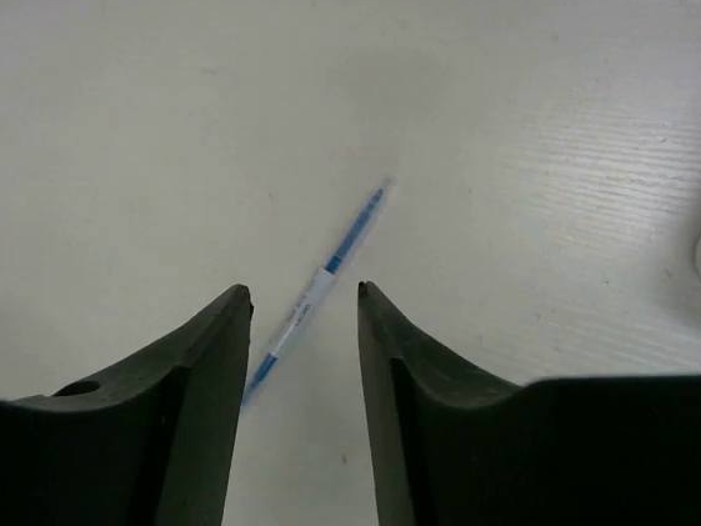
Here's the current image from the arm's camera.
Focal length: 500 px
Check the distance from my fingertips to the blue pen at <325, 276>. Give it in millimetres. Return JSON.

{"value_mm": 84}

